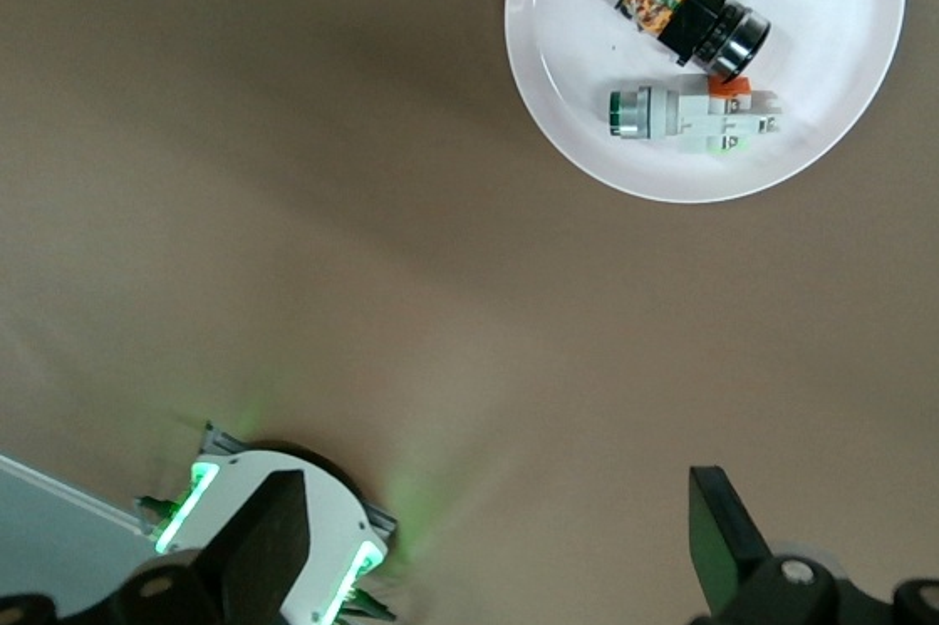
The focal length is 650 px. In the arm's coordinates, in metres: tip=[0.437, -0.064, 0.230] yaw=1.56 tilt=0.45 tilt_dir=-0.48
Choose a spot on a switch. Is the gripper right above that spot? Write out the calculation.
Switch: pixel (693, 7)
Spot straight below the gripper: (601, 155)
Error right in the image ≈ 0.041 m
Error up in the image ≈ 0.081 m
Image right, in the arm's axes = (cos(yaw), sin(yaw)) = (cos(1.56), sin(1.56)) = (0.011, 1.000)
Image up, in the arm's axes = (-sin(yaw), cos(yaw)) = (-1.000, 0.011)
Move = error right × image right + error up × image up = 0.041 × (0.011, 1.000) + 0.081 × (-1.000, 0.011) = (-0.081, 0.042) m
New position = tip + move = (0.437, -0.064) + (-0.081, 0.042) = (0.356, -0.022) m
Length of the move = √((-0.081)² + 0.042²) = 0.091 m
Lined up (within 0.02 m)? 0.091 ≥ 0.02, so no
